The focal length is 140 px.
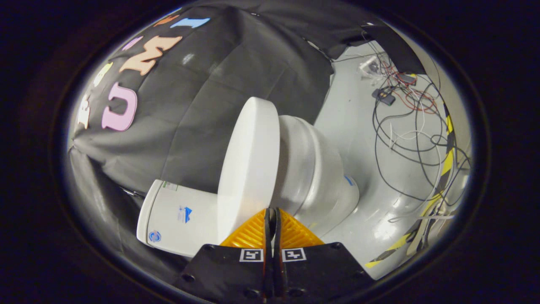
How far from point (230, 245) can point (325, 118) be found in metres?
0.787

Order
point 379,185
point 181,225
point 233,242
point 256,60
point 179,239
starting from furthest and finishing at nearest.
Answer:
point 256,60, point 379,185, point 181,225, point 179,239, point 233,242

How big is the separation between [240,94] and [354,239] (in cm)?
88.8

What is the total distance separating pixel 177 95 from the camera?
487 millimetres

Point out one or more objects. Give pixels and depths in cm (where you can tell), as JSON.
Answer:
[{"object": "toilet lid", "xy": [249, 164]}, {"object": "white toilet", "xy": [312, 169]}, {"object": "grey floor", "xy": [358, 139], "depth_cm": 50.4}]

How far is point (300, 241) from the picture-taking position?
0.084m

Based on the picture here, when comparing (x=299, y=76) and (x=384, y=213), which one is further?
(x=299, y=76)

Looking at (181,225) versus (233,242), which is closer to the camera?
(233,242)

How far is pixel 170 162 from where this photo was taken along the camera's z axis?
1.906ft

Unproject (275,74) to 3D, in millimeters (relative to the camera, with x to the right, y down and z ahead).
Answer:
(12, -543, 650)

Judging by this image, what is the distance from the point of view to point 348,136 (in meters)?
0.556

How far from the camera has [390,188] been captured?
0.328 meters

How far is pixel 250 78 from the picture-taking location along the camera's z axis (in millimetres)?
610

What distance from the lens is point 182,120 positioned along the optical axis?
55.0cm

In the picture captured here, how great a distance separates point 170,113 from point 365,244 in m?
1.034

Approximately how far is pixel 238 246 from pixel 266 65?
852 millimetres

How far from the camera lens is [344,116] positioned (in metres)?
0.602

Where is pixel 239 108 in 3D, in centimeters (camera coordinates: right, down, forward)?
(-17.4, -28.9, 65.1)
